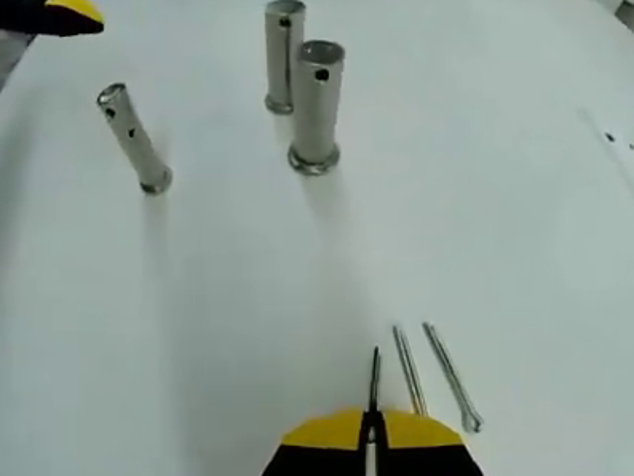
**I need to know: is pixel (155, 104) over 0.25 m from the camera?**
No

